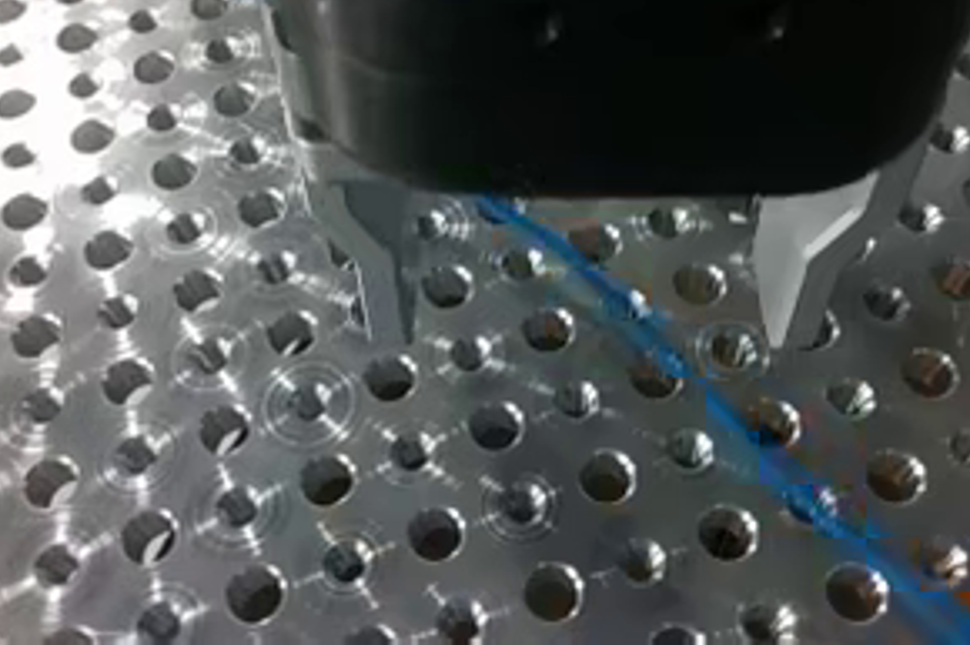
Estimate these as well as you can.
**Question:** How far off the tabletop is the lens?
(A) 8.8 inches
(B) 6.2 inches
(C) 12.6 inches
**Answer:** (B)

